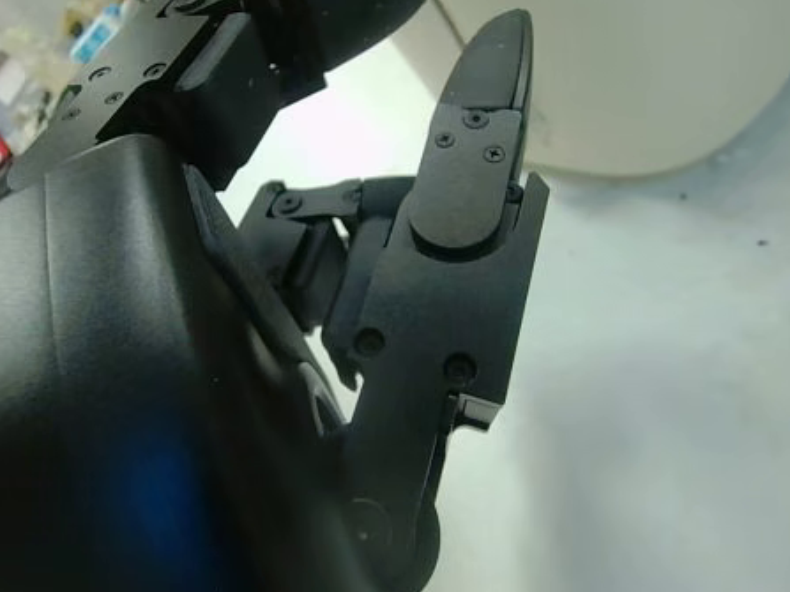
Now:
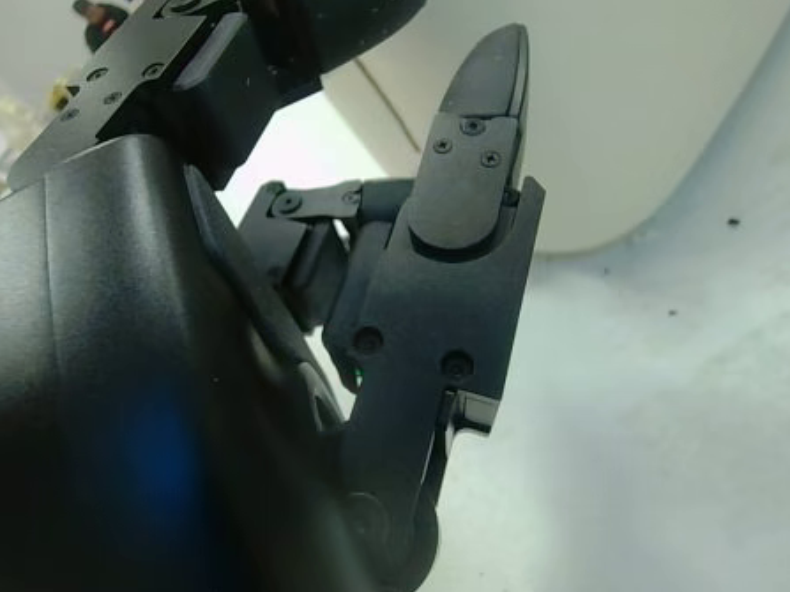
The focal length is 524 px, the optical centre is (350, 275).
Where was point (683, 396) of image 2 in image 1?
[771, 335]
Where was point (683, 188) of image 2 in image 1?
[777, 99]
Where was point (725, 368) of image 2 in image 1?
out of view
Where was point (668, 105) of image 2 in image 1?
out of view
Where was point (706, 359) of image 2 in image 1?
out of view
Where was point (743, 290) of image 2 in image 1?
out of view
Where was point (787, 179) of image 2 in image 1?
out of view
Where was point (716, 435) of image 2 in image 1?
out of view
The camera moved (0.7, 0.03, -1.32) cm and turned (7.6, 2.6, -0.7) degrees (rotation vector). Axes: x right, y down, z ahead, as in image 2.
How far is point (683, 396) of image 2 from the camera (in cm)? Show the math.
Match in image 1: (771, 335)
Lens distortion: small
With the camera's turn undone = (771, 335) rotated by (-7.6, -2.6, 0.7) degrees = (742, 409)
Disparity in x = 742 − 683 = 59 px
Pixels from centre = 742 − 350 = 392 px
Depth = (focal length × move right − pixels from centre × move ahead) / disparity = (524 × 0.7 − 392 × (-1.32)) / 59 = (366.8 − (-517.44)) / 59 = 884.24 / 59 = 15.0 cm
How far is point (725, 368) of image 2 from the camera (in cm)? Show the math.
Match in image 1: out of view, so can't triangulate
Depth by eye ≈ 14.4 cm
